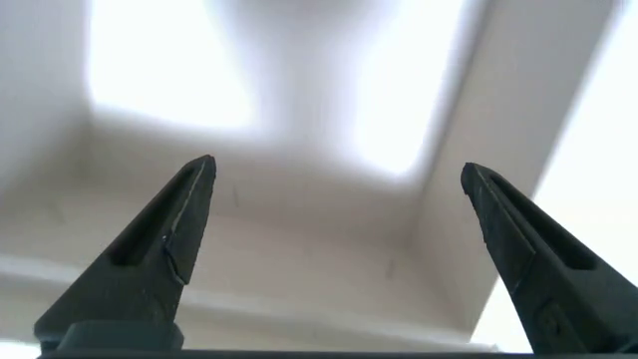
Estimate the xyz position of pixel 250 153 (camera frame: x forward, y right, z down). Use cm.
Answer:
(30.9, -6.4, -2.4)

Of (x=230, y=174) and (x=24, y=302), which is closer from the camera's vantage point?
(x=24, y=302)

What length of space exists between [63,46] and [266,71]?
0.515ft

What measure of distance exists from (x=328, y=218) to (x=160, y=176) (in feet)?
0.55

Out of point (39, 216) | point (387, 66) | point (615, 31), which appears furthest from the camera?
point (387, 66)

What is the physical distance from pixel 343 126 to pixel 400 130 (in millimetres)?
55

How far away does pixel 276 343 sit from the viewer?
0.639 feet

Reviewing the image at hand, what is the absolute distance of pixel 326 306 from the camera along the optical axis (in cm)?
21.3

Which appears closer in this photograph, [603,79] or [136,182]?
[603,79]

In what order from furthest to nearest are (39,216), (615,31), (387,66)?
(387,66)
(39,216)
(615,31)

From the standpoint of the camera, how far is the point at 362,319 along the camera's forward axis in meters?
0.21

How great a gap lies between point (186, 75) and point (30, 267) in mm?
181

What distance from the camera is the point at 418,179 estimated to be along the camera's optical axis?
12.64 inches

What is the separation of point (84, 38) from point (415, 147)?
12.09 inches

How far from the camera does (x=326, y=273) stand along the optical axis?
250mm

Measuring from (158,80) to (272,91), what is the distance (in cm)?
10.1

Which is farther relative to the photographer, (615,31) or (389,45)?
(389,45)

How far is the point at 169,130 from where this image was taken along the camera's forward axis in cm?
30.0

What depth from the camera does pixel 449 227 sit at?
0.854 ft

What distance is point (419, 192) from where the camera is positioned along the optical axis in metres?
0.32

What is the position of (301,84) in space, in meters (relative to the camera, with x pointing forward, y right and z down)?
(0.294, -0.015, -0.085)

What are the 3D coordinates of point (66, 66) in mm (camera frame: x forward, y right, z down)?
(259, -202, -90)

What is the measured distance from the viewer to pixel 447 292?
24.4 cm
